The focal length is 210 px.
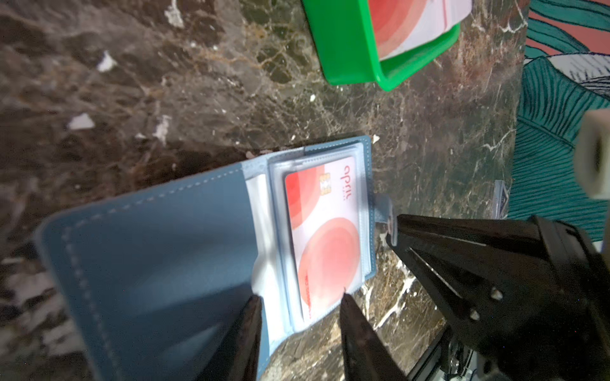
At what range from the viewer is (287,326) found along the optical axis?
11.6 cm

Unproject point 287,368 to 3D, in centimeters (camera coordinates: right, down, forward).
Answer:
(-0.7, 10.6, 13.1)

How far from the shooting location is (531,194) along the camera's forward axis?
47.0cm

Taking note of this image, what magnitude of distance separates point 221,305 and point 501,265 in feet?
0.434

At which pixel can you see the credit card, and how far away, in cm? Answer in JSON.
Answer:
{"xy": [325, 237], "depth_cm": 12.3}

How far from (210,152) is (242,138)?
16 millimetres

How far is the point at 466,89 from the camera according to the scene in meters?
0.254

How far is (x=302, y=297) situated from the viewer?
118mm

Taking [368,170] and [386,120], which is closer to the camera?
[368,170]

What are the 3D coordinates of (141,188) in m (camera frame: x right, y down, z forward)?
(-0.059, 0.001, 0.080)

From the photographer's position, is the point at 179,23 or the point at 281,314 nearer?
the point at 179,23

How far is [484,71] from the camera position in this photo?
282mm

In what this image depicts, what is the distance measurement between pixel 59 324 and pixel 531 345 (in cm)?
19.6

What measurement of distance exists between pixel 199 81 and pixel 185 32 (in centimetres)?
1.7

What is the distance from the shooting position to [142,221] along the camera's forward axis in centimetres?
7.2

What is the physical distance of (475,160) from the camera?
0.975 feet

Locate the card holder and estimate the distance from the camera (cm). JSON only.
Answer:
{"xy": [148, 247], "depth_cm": 7.3}

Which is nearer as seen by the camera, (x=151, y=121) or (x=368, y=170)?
(x=151, y=121)

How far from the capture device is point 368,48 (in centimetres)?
8.9
